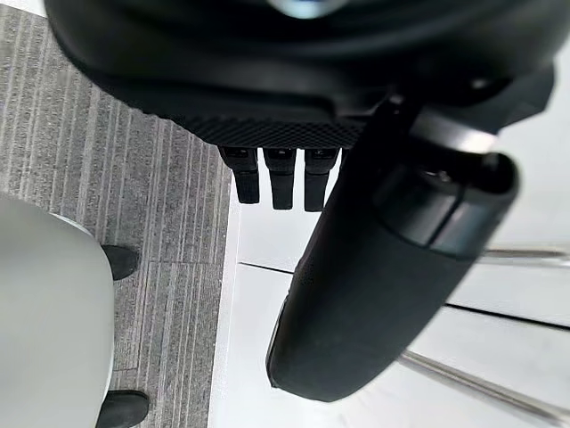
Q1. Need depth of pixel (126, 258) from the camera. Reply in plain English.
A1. In this image, the depth of pixel (126, 258) is roughly 0.515 metres.

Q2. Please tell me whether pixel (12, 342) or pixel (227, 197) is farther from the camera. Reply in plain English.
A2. Measured from the camera, the farther of pixel (12, 342) and pixel (227, 197) is pixel (227, 197).

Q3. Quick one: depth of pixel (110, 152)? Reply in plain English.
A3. Pixel (110, 152) appears at a camera distance of 0.514 metres.

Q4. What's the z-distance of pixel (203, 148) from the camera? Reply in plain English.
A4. The camera is separated from pixel (203, 148) by 0.601 metres.

